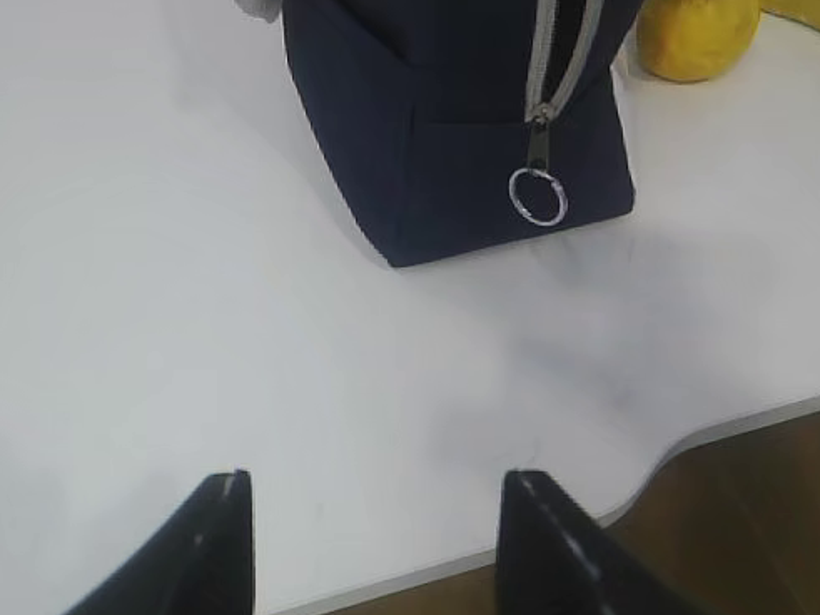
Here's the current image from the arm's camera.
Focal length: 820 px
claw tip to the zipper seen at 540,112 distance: 286 millimeters
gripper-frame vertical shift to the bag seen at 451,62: 48 millimeters up
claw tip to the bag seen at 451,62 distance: 264 millimeters
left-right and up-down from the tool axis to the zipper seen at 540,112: 76 millimeters to the right; 25 millimeters up
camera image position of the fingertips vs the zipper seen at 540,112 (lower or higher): lower
